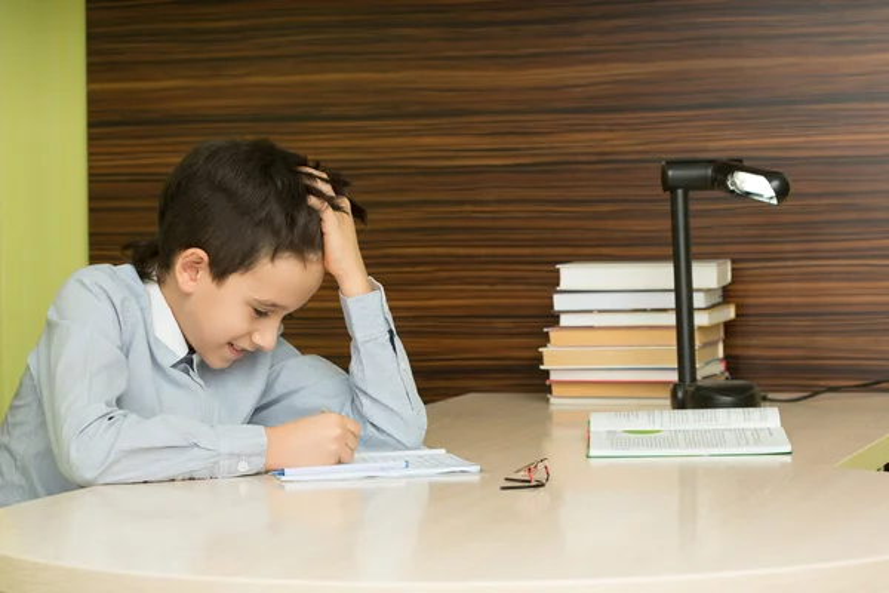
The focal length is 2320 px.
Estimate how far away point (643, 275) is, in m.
3.20
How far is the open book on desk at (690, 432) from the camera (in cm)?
271.7
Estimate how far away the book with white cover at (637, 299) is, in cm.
320.2
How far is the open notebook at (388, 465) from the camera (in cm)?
250.6
